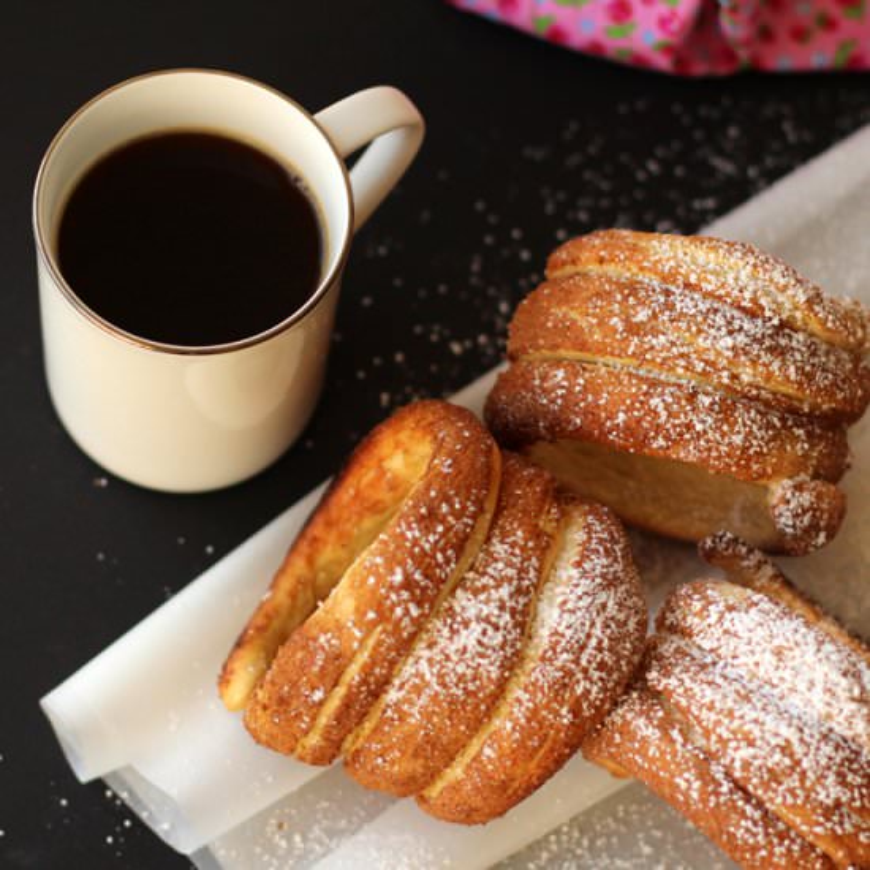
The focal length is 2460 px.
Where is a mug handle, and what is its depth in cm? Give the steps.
Position in the image: (385, 139)
Edges: (355, 231), (377, 87)
Apparent span = √((377 - 355)² + (231 - 87)²) = 146 px
Physical span ≈ 3.9 cm
Distance from the camera = focal length × physical span / apparent span = 2460 × 3.9 / 146 = 65.7 cm
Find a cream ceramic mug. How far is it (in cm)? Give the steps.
Position in the image: (249, 374)
Edges: (125, 478), (287, 98)
Apparent span = √((287 - 125)² + (478 - 98)²) = 413 px
Physical span ≈ 10.9 cm
Distance from the camera = focal length × physical span / apparent span = 2460 × 10.9 / 413 = 64.9 cm
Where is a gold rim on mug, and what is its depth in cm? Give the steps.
Position in the image: (165, 345)
Edges: (35, 212), (348, 247)
Apparent span = √((348 - 35)² + (247 - 212)²) = 315 px
Physical span ≈ 8.0 cm
Distance from the camera = focal length × physical span / apparent span = 2460 × 8.0 / 315 = 62.5 cm
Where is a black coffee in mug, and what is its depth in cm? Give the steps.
Position in the image: (190, 239)
Edges: (60, 230), (320, 249)
Apparent span = √((320 - 60)² + (249 - 230)²) = 261 px
Physical span ≈ 6.9 cm
Distance from the camera = focal length × physical span / apparent span = 2460 × 6.9 / 261 = 65.0 cm
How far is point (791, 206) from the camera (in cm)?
74.8
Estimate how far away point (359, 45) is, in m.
0.765
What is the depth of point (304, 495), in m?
0.718
